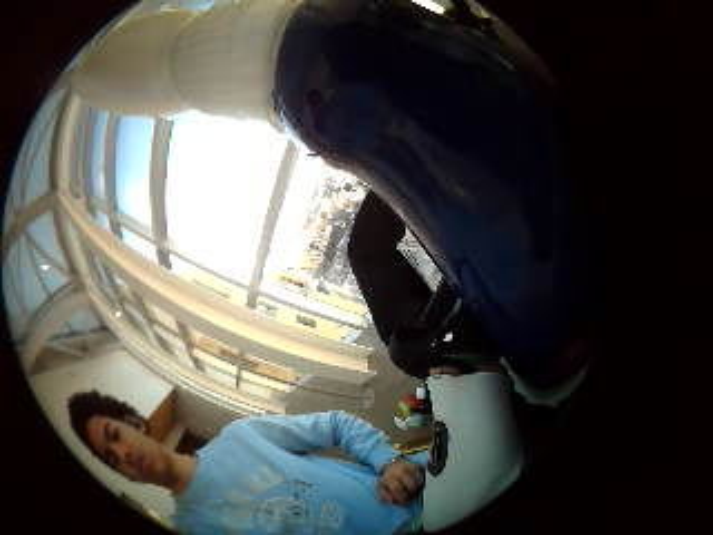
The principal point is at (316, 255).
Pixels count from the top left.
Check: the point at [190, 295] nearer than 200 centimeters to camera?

yes

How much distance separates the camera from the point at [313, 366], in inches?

46.9

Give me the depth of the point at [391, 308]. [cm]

46.8

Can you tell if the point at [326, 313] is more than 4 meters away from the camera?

no

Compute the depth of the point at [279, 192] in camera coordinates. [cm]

112.2

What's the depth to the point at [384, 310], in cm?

47.6

